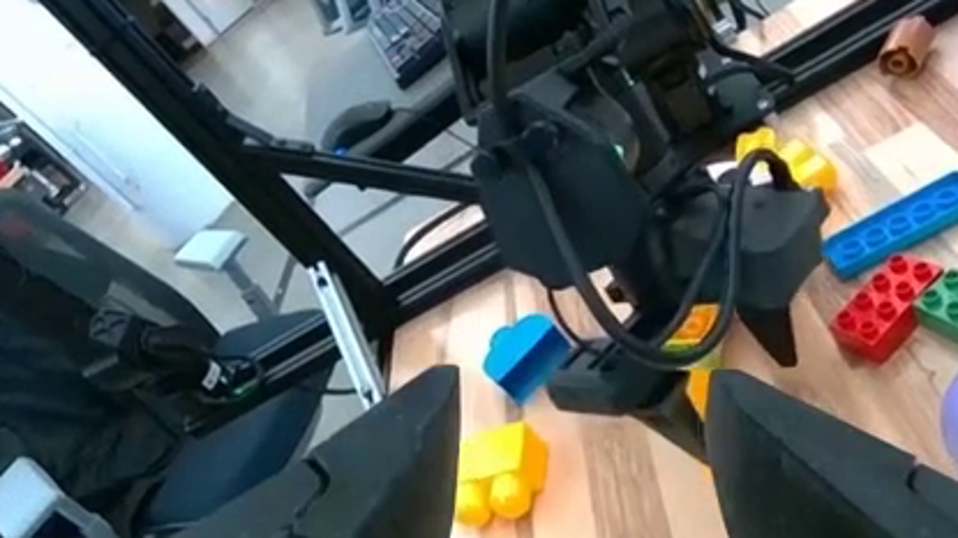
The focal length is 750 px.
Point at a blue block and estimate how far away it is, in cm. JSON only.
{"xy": [947, 199], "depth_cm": 46.8}
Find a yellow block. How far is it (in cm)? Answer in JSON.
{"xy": [502, 453], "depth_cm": 50.1}
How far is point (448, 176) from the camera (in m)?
0.681
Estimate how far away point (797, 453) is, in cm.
7.8
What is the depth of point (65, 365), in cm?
144.8
